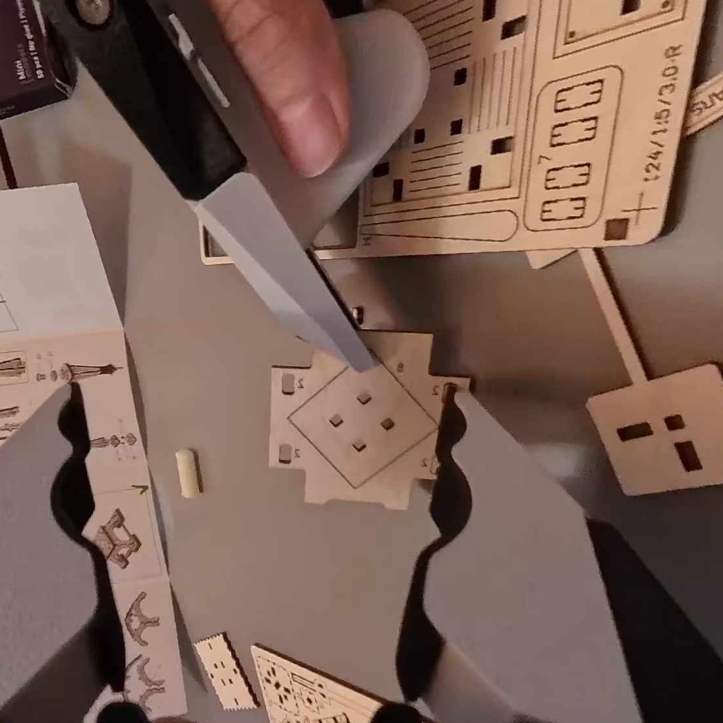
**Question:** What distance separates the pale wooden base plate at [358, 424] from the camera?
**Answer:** 0.16 m

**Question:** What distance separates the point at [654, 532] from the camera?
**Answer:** 0.14 m

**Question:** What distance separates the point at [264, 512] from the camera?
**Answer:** 0.24 m

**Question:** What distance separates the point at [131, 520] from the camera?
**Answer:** 0.30 m

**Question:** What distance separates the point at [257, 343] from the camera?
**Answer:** 0.22 m

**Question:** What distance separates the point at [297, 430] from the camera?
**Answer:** 0.16 m

